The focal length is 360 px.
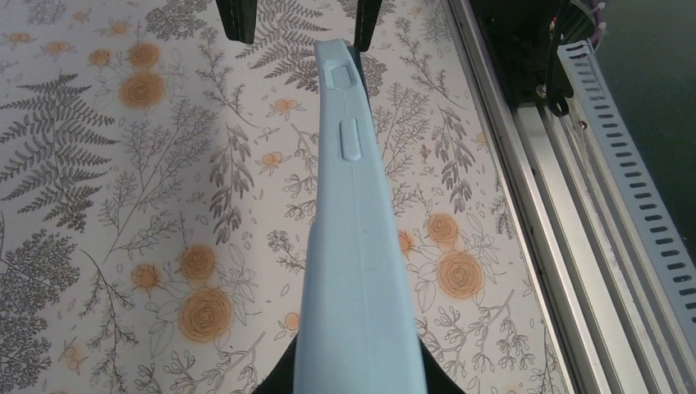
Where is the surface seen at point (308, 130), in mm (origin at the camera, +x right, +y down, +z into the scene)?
(-38, -60, 329)

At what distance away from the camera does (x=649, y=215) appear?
1.071ft

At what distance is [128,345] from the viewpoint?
0.254m

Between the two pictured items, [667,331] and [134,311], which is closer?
[134,311]

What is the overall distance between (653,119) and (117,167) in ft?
1.710

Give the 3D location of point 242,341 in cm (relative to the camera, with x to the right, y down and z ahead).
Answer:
(-7.9, 10.8, 26.3)

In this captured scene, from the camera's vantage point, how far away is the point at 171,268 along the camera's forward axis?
0.905 feet

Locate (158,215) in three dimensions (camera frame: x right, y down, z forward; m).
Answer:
(-0.156, 0.016, 0.289)

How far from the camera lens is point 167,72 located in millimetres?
338

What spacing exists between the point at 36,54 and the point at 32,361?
273 millimetres

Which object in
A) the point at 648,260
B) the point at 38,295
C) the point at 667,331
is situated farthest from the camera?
the point at 648,260

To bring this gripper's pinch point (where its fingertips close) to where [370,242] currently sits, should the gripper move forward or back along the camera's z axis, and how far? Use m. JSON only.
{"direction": "back", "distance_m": 0.032}

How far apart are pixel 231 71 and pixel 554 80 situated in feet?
1.064

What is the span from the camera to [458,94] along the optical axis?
36.0 cm

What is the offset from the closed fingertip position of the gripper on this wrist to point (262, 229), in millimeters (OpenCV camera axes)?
(-74, -7, 198)

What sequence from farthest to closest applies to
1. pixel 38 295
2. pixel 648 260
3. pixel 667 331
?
1. pixel 648 260
2. pixel 667 331
3. pixel 38 295

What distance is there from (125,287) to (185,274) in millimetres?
44

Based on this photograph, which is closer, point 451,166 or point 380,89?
point 451,166

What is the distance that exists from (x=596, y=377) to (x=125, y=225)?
15.41 inches

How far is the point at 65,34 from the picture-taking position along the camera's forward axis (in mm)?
342

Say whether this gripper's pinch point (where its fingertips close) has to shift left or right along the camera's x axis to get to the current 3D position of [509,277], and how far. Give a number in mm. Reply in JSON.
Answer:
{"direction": "right", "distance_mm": 133}

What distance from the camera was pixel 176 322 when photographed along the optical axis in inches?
10.36

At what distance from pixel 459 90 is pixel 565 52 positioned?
0.141 meters

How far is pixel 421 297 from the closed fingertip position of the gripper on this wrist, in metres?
0.205

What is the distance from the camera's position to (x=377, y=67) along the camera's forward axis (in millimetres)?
362

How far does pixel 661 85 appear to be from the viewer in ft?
1.255

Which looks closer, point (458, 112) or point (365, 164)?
point (365, 164)
